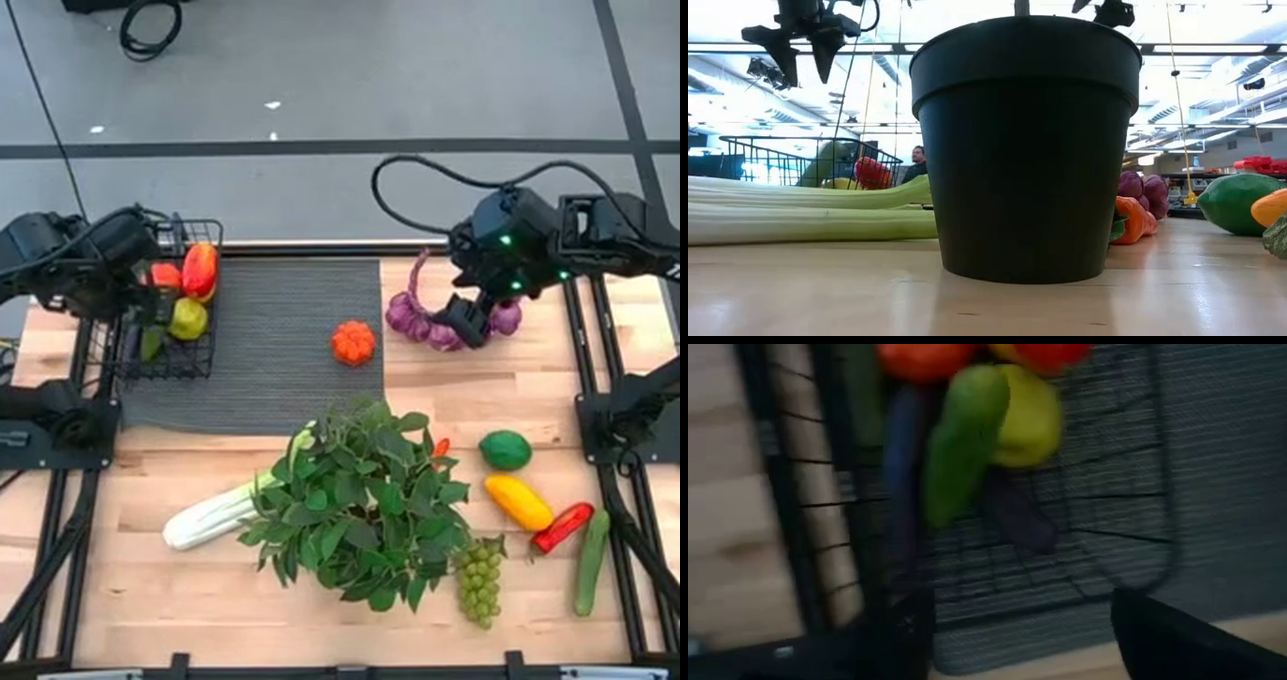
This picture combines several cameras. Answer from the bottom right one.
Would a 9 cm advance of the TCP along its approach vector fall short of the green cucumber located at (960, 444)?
yes

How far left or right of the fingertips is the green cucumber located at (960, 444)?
32 mm left

